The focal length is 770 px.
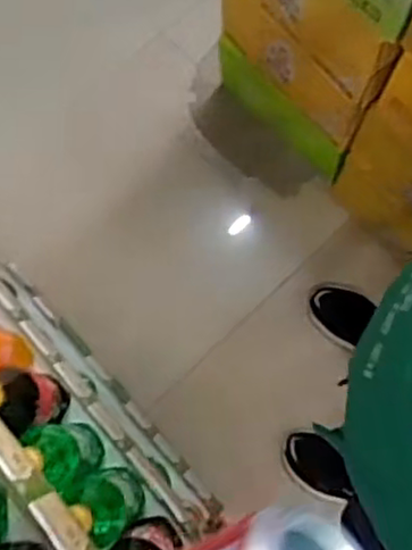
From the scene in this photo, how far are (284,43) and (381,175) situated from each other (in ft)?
0.96

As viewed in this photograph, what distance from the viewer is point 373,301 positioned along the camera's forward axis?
159.7 centimetres

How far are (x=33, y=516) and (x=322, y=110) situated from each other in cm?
91.0

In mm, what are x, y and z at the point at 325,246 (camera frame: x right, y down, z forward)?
(253, -63, 1638)

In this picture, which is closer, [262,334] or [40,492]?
[40,492]

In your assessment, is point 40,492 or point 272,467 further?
point 272,467

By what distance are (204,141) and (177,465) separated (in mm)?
698

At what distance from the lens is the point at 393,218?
57.34 inches

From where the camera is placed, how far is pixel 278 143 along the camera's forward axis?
1631 mm

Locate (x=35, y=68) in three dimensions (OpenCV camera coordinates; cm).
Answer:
(-45.6, -55.1, 202.1)

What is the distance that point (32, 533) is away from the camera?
0.68 m

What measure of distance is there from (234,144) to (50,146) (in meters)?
0.53

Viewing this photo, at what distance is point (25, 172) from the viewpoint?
75.15 inches

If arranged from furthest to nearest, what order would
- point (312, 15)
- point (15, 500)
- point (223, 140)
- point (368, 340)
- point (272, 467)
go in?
point (223, 140), point (272, 467), point (312, 15), point (15, 500), point (368, 340)

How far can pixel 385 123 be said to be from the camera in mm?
1197

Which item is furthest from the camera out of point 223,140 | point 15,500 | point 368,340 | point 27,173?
point 27,173

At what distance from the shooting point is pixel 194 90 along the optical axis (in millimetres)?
1739

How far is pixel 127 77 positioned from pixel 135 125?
110 millimetres

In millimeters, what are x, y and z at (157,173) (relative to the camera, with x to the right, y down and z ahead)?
(-112, -234, 1762)

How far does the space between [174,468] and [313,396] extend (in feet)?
1.11

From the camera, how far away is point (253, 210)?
1773mm

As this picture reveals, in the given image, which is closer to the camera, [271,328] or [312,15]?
[312,15]

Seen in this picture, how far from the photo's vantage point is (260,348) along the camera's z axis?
1.61m
